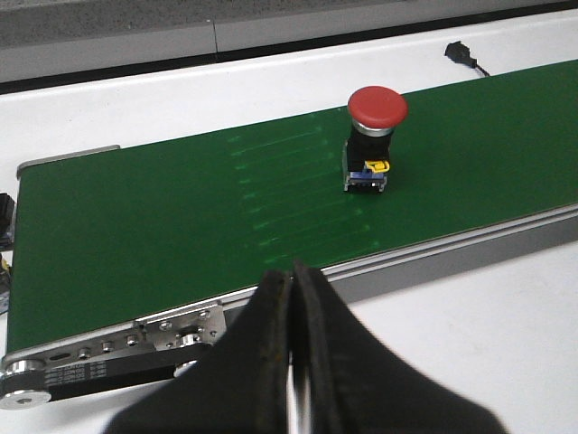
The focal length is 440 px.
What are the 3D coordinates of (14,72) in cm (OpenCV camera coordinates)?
(-30.3, -13.7, 49.2)

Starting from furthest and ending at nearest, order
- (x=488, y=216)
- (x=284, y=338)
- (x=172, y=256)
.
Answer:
(x=488, y=216), (x=172, y=256), (x=284, y=338)

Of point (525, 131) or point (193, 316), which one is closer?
point (193, 316)

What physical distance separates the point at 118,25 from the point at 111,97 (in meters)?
0.076

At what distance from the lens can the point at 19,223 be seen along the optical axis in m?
0.317

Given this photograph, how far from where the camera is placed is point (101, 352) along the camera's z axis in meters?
0.278

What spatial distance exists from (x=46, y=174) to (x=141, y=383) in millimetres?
174

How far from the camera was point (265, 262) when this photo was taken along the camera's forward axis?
30.0 cm

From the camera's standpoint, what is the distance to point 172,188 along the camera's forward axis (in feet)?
1.105

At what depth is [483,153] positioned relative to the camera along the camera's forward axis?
1.189ft

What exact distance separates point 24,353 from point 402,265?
250 mm

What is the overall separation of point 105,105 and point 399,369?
0.489 m

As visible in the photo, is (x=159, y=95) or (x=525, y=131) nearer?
(x=525, y=131)

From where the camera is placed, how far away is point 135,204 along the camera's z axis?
0.327m

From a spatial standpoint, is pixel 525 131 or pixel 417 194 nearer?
pixel 417 194

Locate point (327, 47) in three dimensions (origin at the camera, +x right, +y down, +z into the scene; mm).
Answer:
(48, -189, 562)

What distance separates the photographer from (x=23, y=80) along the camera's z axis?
1.651ft

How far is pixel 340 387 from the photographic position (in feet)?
0.215

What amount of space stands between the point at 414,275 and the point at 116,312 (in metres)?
0.233

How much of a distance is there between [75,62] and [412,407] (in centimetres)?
54.1

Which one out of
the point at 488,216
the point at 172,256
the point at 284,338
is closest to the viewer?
the point at 284,338

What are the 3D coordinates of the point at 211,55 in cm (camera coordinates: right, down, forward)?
(-9.4, -17.1, 53.7)

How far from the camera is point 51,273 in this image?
0.293m
